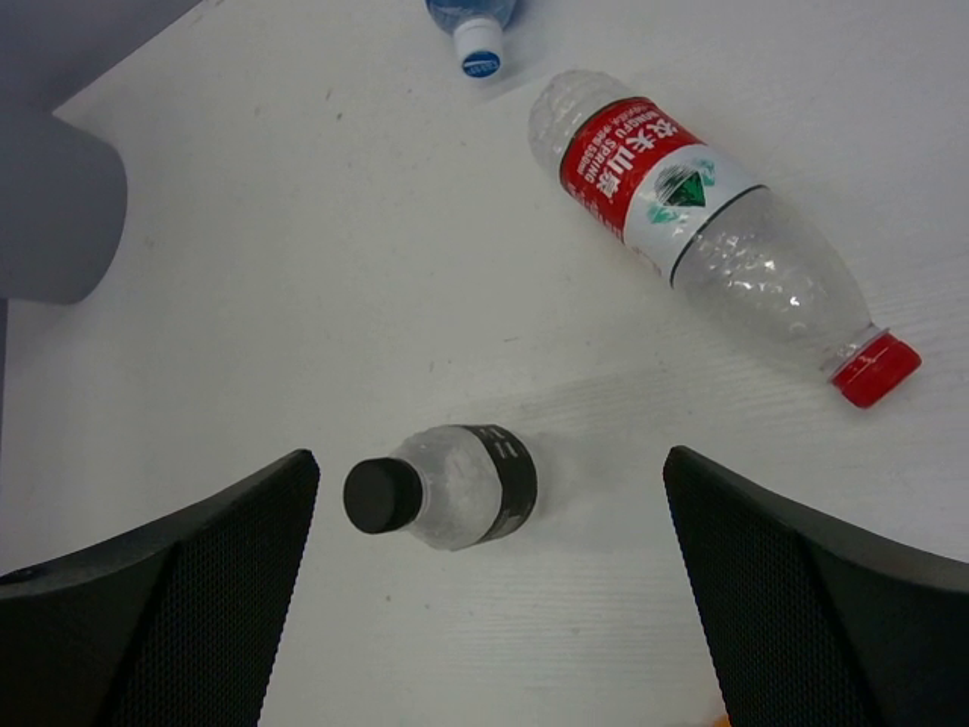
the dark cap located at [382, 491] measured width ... 3cm
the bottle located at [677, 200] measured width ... 6cm
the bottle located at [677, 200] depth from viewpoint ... 28cm
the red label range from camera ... 29cm
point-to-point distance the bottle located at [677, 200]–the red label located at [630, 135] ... 4cm
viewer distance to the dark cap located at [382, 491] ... 25cm
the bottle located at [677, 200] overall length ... 22cm
